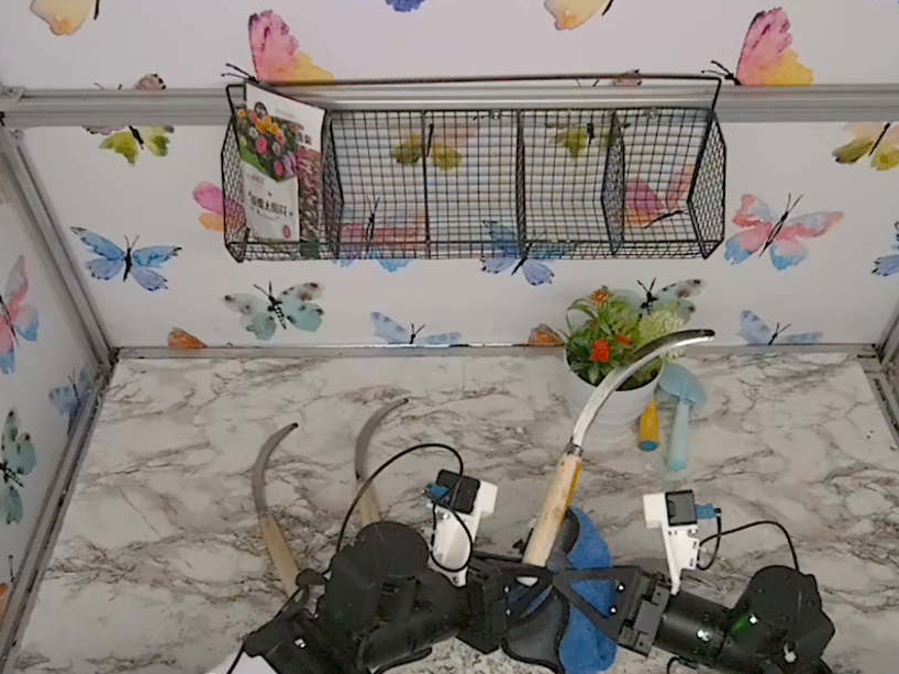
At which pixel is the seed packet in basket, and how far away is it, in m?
(278, 137), 0.892 m
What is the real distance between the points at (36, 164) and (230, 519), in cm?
50.0
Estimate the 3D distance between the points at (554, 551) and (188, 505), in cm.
53.0
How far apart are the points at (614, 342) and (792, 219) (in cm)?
31.8
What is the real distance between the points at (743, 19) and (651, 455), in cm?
52.8
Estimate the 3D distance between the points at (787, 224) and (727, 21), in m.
0.306
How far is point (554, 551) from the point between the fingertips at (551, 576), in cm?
2.6
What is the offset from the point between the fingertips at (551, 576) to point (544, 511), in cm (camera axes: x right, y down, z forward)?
-0.6, -6.0, 0.1
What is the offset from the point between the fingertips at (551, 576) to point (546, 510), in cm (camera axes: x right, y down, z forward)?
-0.4, -6.1, 0.0
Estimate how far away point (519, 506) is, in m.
0.770
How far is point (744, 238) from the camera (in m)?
1.134
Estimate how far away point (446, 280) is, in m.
1.190
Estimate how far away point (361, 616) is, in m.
0.601
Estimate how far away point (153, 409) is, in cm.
116.7
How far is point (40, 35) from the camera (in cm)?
90.3
